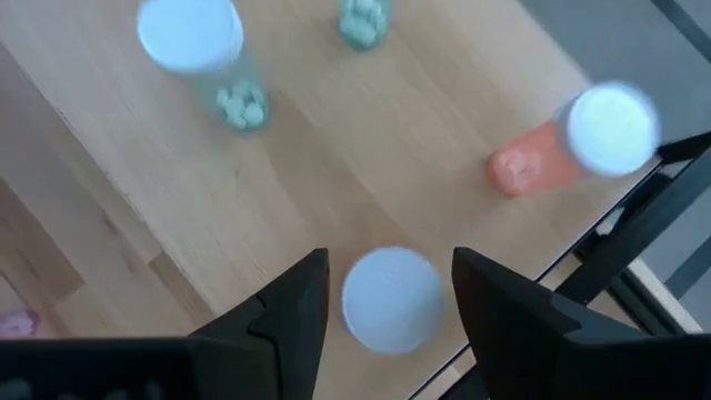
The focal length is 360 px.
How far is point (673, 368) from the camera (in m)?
0.039
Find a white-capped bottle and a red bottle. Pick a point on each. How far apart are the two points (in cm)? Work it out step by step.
White-capped bottle: at (391, 300), depth ≈ 9.0 cm
Red bottle: at (533, 161), depth ≈ 13.4 cm
Gap in the image plane ≈ 6.9 cm
Depth gap = 13.4 - 9.0 = 4.4 cm
Distance = √(gap in the image plane² + depth gap²) = √(6.9² + 4.4²) = 8.2 cm
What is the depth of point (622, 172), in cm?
9.9
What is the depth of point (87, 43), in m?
0.156
